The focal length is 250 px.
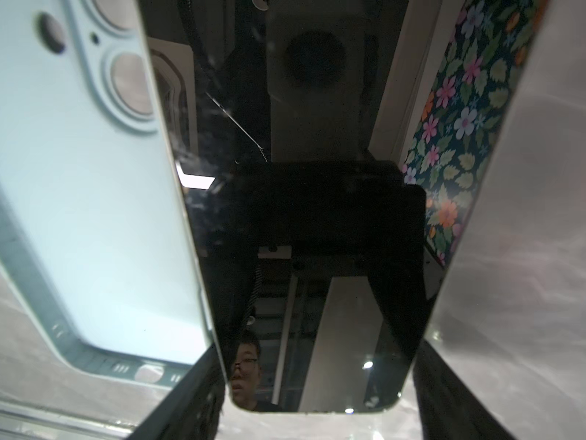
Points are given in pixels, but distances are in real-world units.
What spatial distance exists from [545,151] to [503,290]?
43mm

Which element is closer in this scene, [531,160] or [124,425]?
[531,160]

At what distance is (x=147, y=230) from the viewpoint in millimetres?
87

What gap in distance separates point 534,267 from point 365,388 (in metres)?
0.07

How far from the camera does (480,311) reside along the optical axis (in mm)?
80

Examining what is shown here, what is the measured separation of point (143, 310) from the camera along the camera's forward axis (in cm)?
11.1

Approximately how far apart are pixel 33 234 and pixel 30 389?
0.13 metres

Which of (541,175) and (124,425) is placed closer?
(541,175)

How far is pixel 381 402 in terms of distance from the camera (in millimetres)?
74

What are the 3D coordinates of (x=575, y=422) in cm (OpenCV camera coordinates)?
(12.4, 8.4, 9.8)

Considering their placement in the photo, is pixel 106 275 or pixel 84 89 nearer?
pixel 84 89

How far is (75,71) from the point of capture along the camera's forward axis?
65 millimetres

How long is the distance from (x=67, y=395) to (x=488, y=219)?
234 millimetres

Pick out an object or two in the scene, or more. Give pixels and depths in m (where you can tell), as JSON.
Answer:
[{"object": "case", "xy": [81, 191], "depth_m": 0.084}, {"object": "phone", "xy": [310, 228]}]

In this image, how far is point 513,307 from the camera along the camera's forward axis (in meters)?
0.08

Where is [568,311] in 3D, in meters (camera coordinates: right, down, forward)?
(0.091, 0.028, 0.073)

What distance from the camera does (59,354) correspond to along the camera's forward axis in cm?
13.5

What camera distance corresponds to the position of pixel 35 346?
139 millimetres
